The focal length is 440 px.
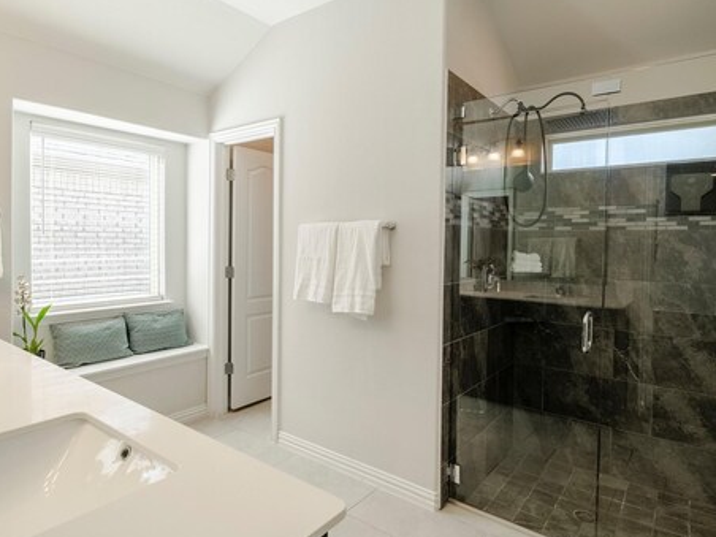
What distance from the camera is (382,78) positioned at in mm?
2395

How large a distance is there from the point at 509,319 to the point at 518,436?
72cm

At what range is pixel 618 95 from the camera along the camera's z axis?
2.62m

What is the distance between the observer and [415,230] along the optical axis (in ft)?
7.62

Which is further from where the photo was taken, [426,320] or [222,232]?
[222,232]

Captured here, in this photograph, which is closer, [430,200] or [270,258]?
[430,200]

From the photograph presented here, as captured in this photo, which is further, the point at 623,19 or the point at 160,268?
the point at 160,268

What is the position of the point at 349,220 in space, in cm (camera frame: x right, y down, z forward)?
(-5, -28, 257)

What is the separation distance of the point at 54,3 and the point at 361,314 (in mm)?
2383

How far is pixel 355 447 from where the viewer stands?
2.62 m

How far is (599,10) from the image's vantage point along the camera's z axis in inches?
98.3

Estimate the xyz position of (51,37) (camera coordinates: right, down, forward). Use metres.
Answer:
(-1.80, -1.36, 2.51)

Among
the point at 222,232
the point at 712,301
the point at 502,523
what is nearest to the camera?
the point at 502,523

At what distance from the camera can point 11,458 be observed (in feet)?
3.52

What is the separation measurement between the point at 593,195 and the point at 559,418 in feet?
4.81

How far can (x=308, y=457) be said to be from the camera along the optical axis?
2.84m

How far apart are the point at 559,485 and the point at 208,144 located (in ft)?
10.7

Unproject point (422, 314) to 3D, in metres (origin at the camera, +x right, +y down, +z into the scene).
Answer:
(0.33, 0.23, 2.32)

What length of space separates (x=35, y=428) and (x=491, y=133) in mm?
2481

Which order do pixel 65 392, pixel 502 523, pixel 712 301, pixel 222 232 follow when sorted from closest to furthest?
pixel 65 392
pixel 502 523
pixel 712 301
pixel 222 232

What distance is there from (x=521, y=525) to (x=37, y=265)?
3.25 metres

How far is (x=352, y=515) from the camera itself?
2.25 m

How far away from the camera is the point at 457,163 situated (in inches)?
92.1
